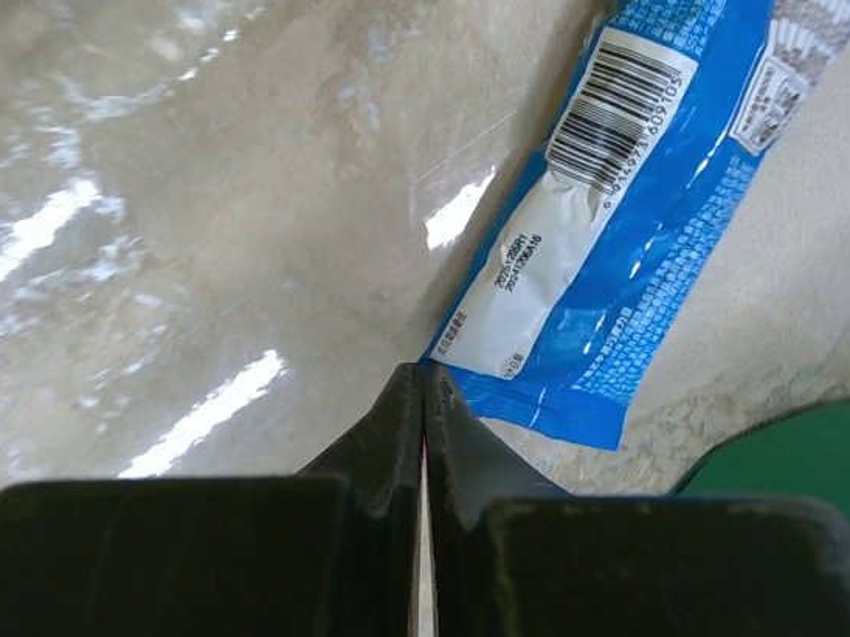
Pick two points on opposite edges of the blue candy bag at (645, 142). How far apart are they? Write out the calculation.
Actual size ≈ 4.7 cm
Endpoints: (569, 98), (740, 198)
Size in pixels = √((740 − 569)² + (198 − 98)²) = 198 px
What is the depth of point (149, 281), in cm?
14.8
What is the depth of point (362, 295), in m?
0.157
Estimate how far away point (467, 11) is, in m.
0.137
